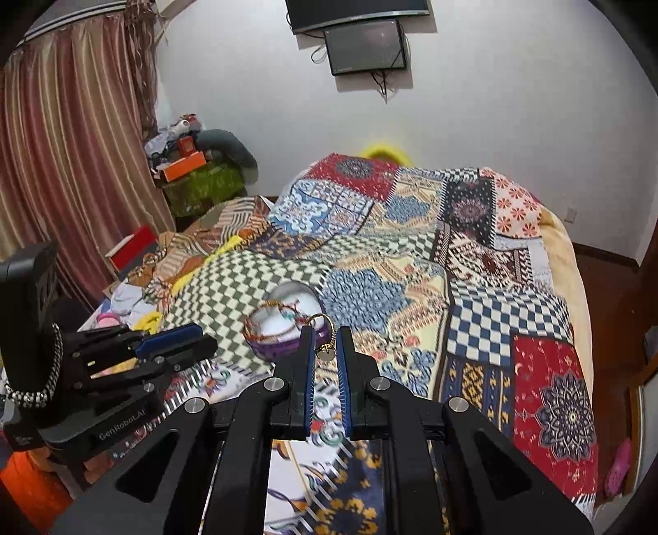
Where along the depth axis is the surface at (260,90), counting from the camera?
127.1 centimetres.
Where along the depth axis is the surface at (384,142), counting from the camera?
125.1 centimetres.
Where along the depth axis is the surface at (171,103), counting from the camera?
151.5 centimetres.
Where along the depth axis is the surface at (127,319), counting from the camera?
63.8 centimetres.
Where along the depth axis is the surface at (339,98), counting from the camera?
117.0 centimetres.
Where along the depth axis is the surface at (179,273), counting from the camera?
79.4 centimetres.
